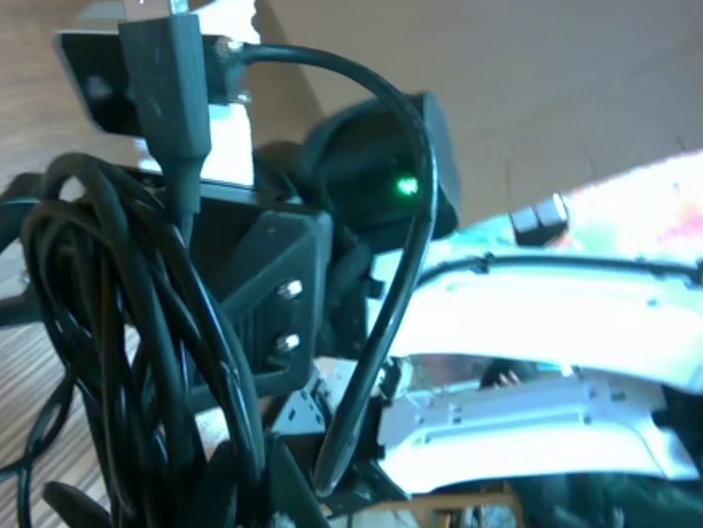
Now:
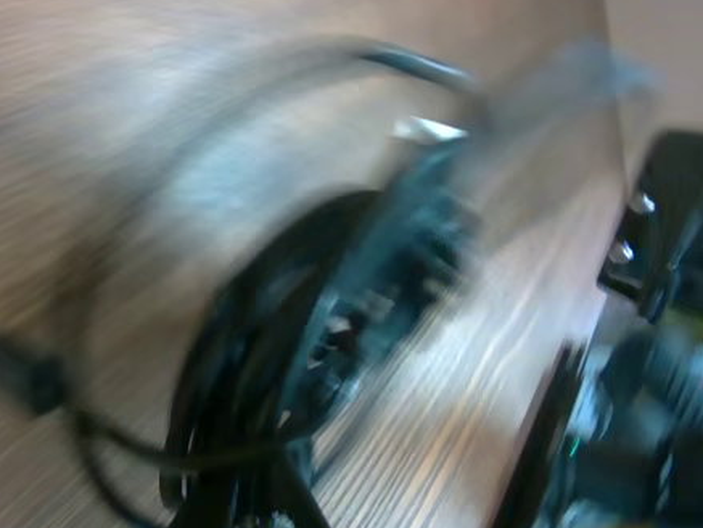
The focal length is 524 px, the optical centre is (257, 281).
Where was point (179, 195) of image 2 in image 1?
out of view
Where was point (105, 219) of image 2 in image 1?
out of view
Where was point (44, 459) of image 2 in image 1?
out of view
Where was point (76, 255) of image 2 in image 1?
out of view
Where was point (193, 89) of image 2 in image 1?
out of view
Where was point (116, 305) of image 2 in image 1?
out of view
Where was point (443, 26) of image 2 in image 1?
[52, 116]
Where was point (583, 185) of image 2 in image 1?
hidden
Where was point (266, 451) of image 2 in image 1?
on the gripper
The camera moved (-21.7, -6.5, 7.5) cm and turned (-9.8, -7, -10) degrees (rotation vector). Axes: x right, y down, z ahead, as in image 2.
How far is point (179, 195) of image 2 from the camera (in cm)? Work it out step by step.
Same point in image 1: out of view, so can't triangulate
Estimated depth ≈ 20.2 cm
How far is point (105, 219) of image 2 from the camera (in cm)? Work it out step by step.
Same point in image 1: out of view, so can't triangulate
Estimated depth ≈ 18.0 cm
